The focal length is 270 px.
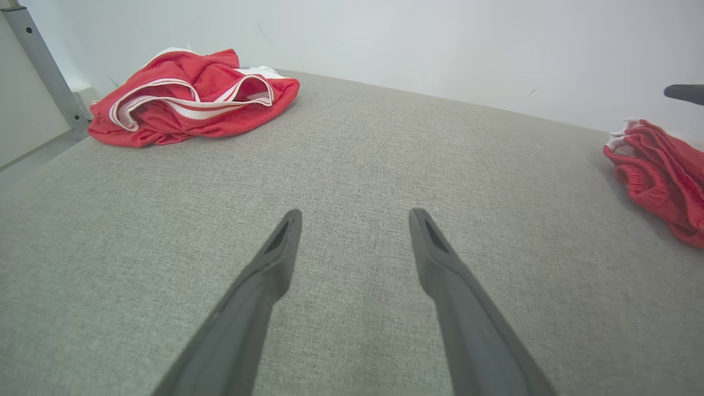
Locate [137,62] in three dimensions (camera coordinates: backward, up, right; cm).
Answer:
(-68.1, 39.6, -57.3)

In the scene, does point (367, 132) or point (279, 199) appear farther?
point (367, 132)

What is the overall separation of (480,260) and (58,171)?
378mm

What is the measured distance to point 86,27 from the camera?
2.107 feet

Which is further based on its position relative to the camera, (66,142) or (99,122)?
(66,142)

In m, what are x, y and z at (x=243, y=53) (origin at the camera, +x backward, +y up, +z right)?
(-0.626, 0.376, -0.259)

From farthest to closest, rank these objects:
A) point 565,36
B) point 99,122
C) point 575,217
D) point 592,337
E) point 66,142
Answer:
point 66,142 > point 565,36 > point 99,122 > point 575,217 > point 592,337

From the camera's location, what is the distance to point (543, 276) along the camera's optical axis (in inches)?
7.45

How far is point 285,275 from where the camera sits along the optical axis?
0.291ft

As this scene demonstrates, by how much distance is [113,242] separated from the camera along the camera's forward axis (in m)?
0.184

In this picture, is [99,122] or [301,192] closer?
[301,192]

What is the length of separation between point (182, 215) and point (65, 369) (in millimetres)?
112

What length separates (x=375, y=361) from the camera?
0.492ft

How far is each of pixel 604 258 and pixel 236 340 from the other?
26.9 centimetres

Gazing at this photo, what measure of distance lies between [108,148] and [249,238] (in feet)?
0.667

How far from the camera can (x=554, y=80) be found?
0.543 meters

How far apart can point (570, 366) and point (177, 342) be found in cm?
23.3

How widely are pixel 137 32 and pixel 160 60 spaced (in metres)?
0.553

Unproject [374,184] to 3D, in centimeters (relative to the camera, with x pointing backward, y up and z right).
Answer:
(-23.9, 2.3, 2.1)

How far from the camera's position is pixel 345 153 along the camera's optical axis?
26.6 cm

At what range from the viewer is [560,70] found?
531mm

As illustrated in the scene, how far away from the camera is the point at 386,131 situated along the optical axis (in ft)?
1.003

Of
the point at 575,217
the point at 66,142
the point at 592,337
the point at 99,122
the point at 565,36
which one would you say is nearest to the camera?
the point at 592,337
